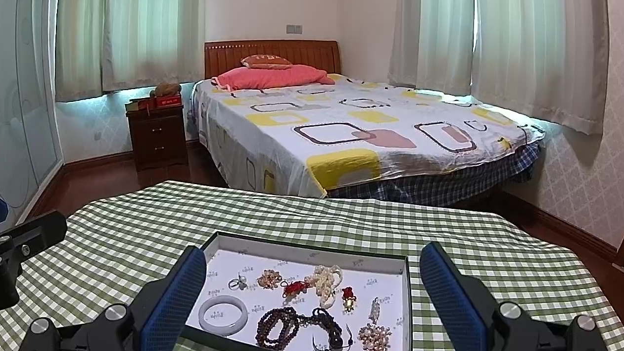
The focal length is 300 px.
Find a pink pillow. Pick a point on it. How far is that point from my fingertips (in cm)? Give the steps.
Where the fingertips would meet: pixel (313, 253), depth ≈ 12.9 cm
Pink pillow: pixel (241, 78), depth ≈ 221.2 cm
Forward = object depth − fingertip depth = 221.2 − 12.9 = 208.3 cm
Right of the fingertips ≈ -53.2 cm
Down from the fingertips ≈ -73.2 cm
Straight-line distance = √(forward² + right² + down²) = √(208.3² + (-53.2)² + (-73.2)²) = 227.1 cm
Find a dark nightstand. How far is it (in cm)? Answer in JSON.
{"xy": [156, 129], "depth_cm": 209.0}
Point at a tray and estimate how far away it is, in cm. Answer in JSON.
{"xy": [230, 254], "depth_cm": 50.3}
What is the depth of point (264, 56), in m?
2.379
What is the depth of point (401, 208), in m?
0.692
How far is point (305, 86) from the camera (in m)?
2.267
